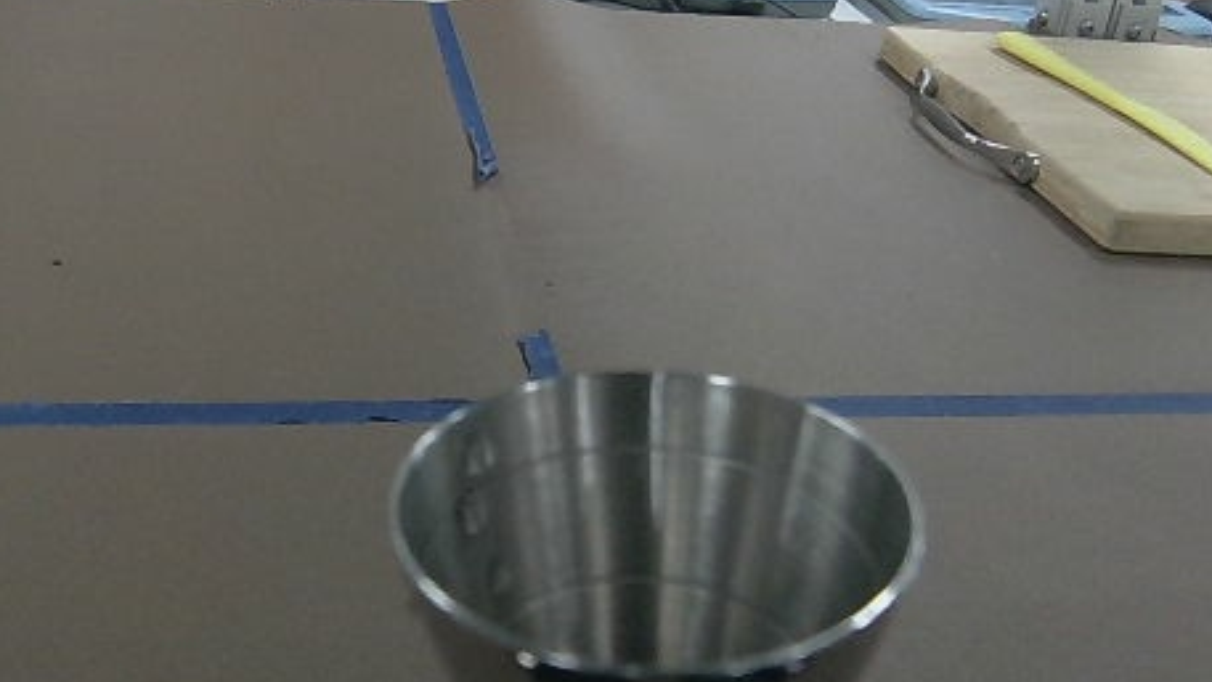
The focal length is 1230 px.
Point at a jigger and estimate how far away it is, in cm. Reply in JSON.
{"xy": [661, 566], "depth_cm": 21.6}
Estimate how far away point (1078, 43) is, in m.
0.68
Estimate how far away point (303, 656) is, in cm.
25.0
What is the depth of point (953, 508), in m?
0.32
